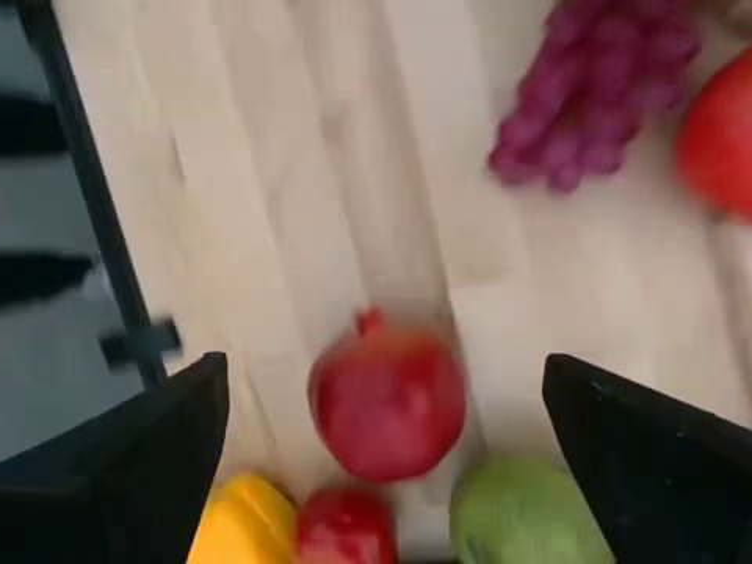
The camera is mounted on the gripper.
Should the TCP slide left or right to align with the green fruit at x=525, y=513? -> Confirmed: right.
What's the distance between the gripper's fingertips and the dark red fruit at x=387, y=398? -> The gap is 12.4 cm.
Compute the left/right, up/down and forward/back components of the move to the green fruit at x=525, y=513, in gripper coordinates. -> You'd move 7.4 cm to the right, 12.9 cm down and 9.1 cm forward.
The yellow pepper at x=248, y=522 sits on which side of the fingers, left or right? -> Left, as far as I can tell.
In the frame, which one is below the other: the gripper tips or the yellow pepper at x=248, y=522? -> The yellow pepper at x=248, y=522 appears below the gripper tips in the frame.
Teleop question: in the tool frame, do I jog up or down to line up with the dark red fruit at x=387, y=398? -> It's down.
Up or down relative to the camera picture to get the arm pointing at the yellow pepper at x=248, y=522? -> In the picture, down.
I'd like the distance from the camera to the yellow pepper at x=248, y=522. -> Looks like 30.5 cm.
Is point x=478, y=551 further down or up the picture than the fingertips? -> In the picture, point x=478, y=551 appears further down.
